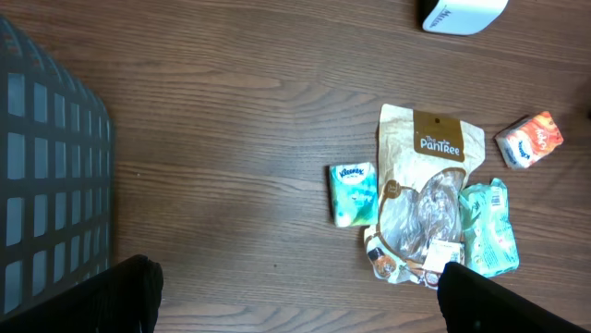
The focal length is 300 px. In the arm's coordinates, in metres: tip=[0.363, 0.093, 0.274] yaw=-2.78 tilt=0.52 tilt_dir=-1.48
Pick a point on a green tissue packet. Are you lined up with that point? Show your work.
Green tissue packet: pixel (352, 193)
Where the gripper would land: (260, 204)
Gap right in the image ~ 0.107 m
Gap up in the image ~ 0.015 m
Image right, in the arm's axes = (cos(yaw), sin(yaw)) = (cos(-2.78), sin(-2.78)) = (-0.935, -0.354)
Image up, in the arm's axes = (-sin(yaw), cos(yaw)) = (0.354, -0.935)
Move = gap right * image right + gap up * image up = 0.107 * (-0.935, -0.354) + 0.015 * (0.354, -0.935) = (-0.095, -0.052) m
Target = tip + move = (0.363, 0.093) + (-0.095, -0.052) = (0.268, 0.041) m
Length of the move = sqrt((-0.095)**2 + (-0.052)**2) = 0.108 m
Lined up (within 0.02 m)? 0.108 >= 0.02, so no
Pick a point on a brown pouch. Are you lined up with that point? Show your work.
Brown pouch: pixel (432, 176)
Where the gripper would land: (260, 204)
Gap right in the image ~ 0.212 m
Gap up in the image ~ 0.037 m
Image right, in the arm's axes = (cos(yaw), sin(yaw)) = (cos(-2.78), sin(-2.78)) = (-0.935, -0.354)
Image up, in the arm's axes = (-sin(yaw), cos(yaw)) = (0.354, -0.935)
Move = gap right * image right + gap up * image up = 0.212 * (-0.935, -0.354) + 0.037 * (0.354, -0.935) = (-0.185, -0.110) m
Target = tip + move = (0.363, 0.093) + (-0.185, -0.110) = (0.178, -0.017) m
Length of the move = sqrt((-0.185)**2 + (-0.110)**2) = 0.215 m
Lined up (within 0.02 m)? 0.215 >= 0.02, so no
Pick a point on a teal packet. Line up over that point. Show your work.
Teal packet: pixel (488, 229)
Where the gripper would land: (260, 204)
Gap right in the image ~ 0.297 m
Gap up in the image ~ -0.032 m
Image right, in the arm's axes = (cos(yaw), sin(yaw)) = (cos(-2.78), sin(-2.78)) = (-0.935, -0.354)
Image up, in the arm's axes = (-sin(yaw), cos(yaw)) = (0.354, -0.935)
Move = gap right * image right + gap up * image up = 0.297 * (-0.935, -0.354) + (-0.032) * (0.354, -0.935) = (-0.289, -0.075) m
Target = tip + move = (0.363, 0.093) + (-0.289, -0.075) = (0.074, 0.018) m
Length of the move = sqrt((-0.289)**2 + (-0.075)**2) = 0.299 m
Lined up before the move (within 0.02 m)? 0.299 >= 0.02, so no
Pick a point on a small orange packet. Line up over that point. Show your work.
Small orange packet: pixel (529, 140)
Where the gripper would land: (260, 204)
Gap right in the image ~ 0.357 m
Gap up in the image ~ 0.088 m
Image right, in the arm's axes = (cos(yaw), sin(yaw)) = (cos(-2.78), sin(-2.78)) = (-0.935, -0.354)
Image up, in the arm's axes = (-sin(yaw), cos(yaw)) = (0.354, -0.935)
Move = gap right * image right + gap up * image up = 0.357 * (-0.935, -0.354) + 0.088 * (0.354, -0.935) = (-0.303, -0.209) m
Target = tip + move = (0.363, 0.093) + (-0.303, -0.209) = (0.060, -0.116) m
Length of the move = sqrt((-0.303)**2 + (-0.209)**2) = 0.368 m
Lined up before the move (within 0.02 m)? 0.368 >= 0.02, so no
